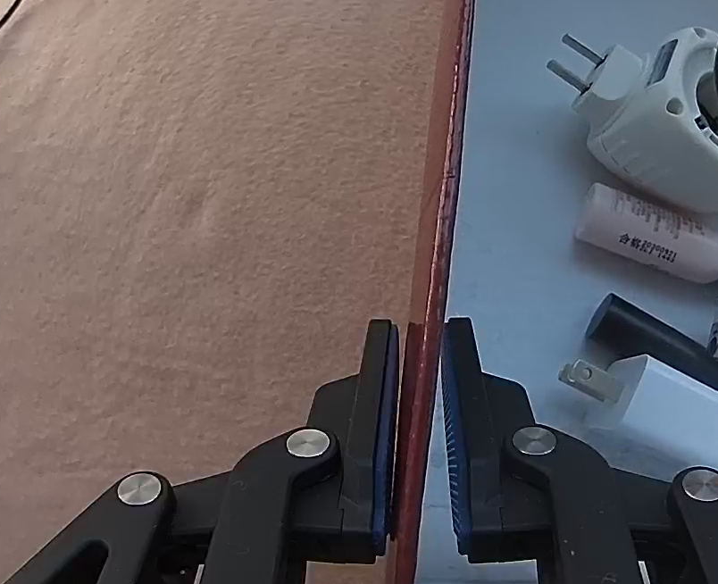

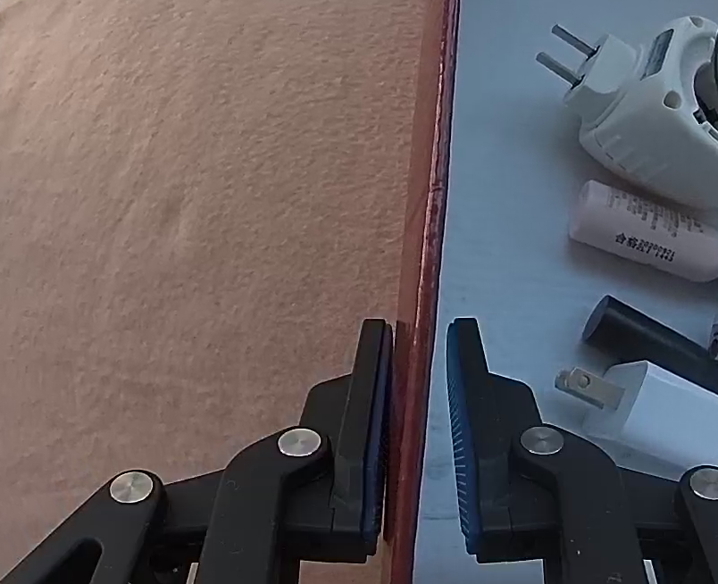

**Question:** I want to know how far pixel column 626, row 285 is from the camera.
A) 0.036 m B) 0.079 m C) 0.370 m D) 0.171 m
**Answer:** D

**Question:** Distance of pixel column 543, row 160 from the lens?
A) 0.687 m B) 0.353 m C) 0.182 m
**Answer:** C

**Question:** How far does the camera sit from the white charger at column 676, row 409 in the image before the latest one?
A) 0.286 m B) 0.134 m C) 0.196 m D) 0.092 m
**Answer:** B

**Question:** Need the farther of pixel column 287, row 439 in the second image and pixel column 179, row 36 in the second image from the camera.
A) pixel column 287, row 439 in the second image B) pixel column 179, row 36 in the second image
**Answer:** B

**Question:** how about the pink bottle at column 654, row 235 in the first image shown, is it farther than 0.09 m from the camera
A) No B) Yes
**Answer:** B

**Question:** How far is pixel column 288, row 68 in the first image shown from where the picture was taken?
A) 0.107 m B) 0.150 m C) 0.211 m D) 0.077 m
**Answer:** C

